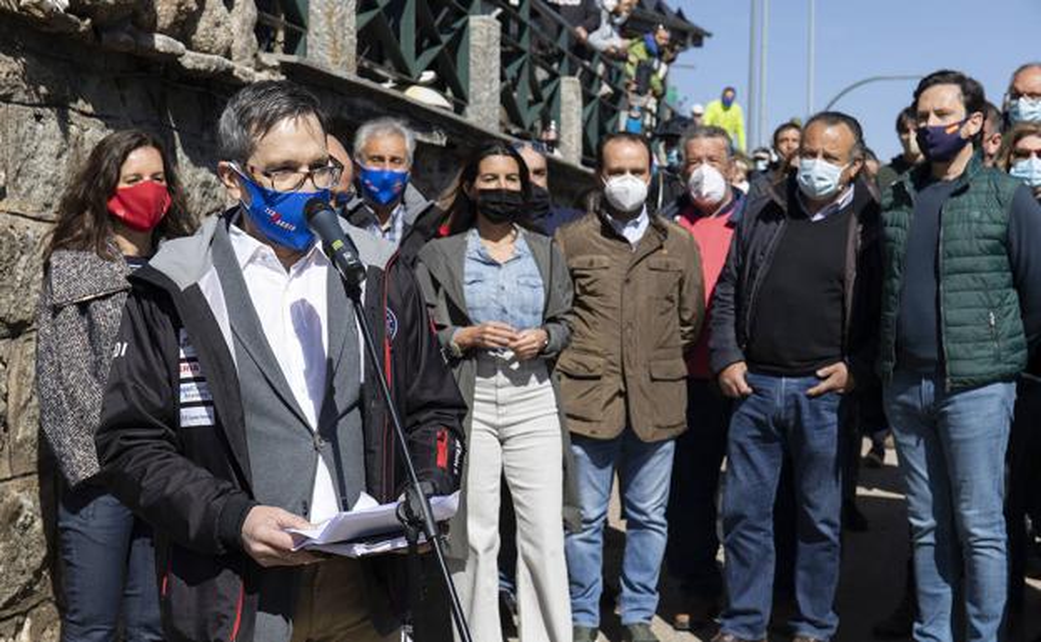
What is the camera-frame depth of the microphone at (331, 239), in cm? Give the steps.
Edge pixels: (310, 200), (360, 288)
True span parallel to the image plane ≈ 20.9 cm
Apparent span = √((360 - 310)² + (288 - 200)²) = 101 px
Focal length ≈ 1220 px
Depth = focal length · true span / apparent span = 1220 · 20.9 / 101 = 252.5 cm
